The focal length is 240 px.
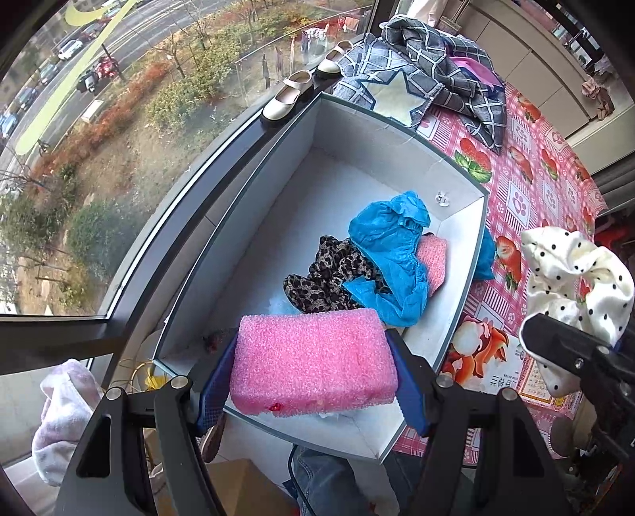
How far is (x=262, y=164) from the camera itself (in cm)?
17.7

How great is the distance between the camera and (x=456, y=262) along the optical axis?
0.215m

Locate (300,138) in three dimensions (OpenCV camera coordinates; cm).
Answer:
(-1.1, -13.5, 22.2)

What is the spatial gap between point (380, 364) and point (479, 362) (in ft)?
0.651

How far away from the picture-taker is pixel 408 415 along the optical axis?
0.242ft

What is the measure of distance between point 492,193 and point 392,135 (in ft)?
0.793

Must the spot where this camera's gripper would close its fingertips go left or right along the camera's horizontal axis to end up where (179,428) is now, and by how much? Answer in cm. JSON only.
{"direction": "left", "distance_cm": 3.7}

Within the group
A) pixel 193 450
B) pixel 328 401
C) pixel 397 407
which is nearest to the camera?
pixel 193 450

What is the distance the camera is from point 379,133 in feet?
0.713

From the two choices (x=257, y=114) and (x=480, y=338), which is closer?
(x=480, y=338)

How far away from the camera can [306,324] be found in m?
0.112

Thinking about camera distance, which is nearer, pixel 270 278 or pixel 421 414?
pixel 421 414

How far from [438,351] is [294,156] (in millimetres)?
236

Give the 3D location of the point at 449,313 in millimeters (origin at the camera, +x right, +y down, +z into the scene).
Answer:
(122, 38, 189)

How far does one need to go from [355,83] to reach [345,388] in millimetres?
389

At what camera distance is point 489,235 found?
0.248 metres

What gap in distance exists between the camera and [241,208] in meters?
0.186

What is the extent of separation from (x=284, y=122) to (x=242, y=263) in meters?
0.640

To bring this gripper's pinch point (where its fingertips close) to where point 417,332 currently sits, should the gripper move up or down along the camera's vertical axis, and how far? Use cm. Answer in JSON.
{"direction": "down", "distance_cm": 2.8}

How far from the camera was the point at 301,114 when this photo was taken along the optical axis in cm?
18.5

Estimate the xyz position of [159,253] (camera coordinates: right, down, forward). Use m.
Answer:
(-0.442, -0.051, 0.612)

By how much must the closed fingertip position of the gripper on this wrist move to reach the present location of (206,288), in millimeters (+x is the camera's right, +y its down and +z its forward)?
(-91, -19, 67)

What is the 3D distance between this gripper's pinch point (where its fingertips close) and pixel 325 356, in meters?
0.033

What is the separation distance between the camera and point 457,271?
207mm

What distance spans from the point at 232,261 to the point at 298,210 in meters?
0.096

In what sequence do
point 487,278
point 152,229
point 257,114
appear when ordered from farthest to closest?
point 257,114, point 152,229, point 487,278

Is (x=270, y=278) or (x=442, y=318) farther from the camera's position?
(x=270, y=278)
